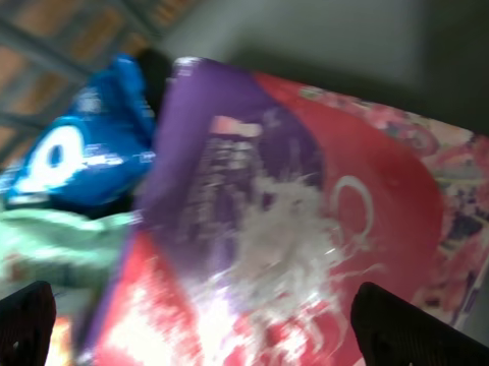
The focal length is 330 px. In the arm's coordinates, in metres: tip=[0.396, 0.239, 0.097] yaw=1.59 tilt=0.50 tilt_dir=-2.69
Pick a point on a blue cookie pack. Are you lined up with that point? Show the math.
Blue cookie pack: pixel (89, 159)
Going straight down, the gripper lands at: (212, 278)
Gap right in the image: about -0.060 m
Gap up in the image: about 0.043 m
Image right, in the arm's axes = (cos(yaw), sin(yaw)) = (cos(1.59), sin(1.59)) = (-0.019, 1.000)
Image up, in the arm's axes = (-sin(yaw), cos(yaw)) = (-1.000, -0.019)
Move = gap right * image right + gap up * image up = -0.060 * (-0.019, 1.000) + 0.043 * (-1.000, -0.019) = (-0.042, -0.061) m
New position = tip + move = (0.396, 0.239) + (-0.042, -0.061) = (0.354, 0.178) m
Length of the move = sqrt((-0.042)^2 + (-0.061)^2) = 0.074 m
Lined up (within 0.02 m)? 0.074 >= 0.02, so no
